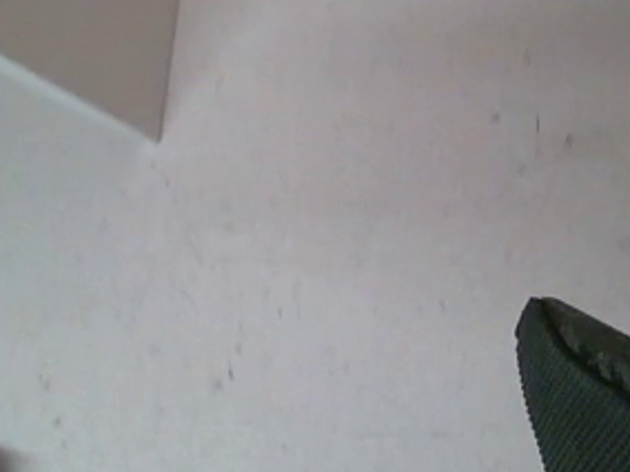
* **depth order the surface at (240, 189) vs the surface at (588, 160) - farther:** the surface at (240, 189)
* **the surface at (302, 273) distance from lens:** 31 cm
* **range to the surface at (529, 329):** 15 cm
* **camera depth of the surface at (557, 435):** 14 cm
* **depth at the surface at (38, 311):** 36 cm
